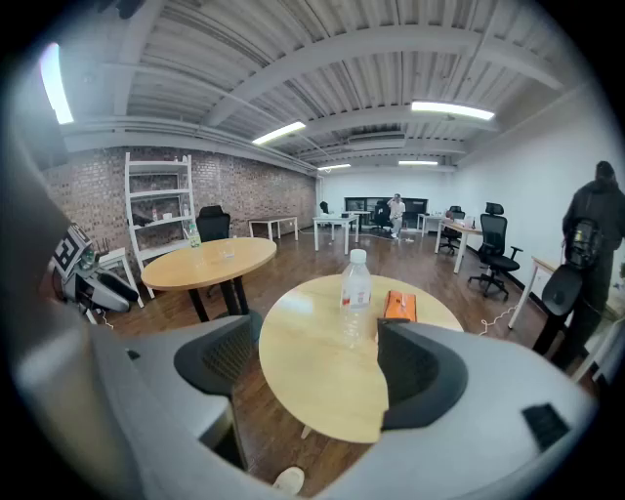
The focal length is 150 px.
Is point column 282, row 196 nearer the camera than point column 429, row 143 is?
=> no
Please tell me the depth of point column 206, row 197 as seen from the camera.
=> 2.59 m, roughly.
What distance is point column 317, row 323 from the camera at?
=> 0.39 m, roughly.
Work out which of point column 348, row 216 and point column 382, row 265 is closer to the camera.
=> Point column 382, row 265 is closest.
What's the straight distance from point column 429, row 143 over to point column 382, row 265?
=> Around 3.73 m.
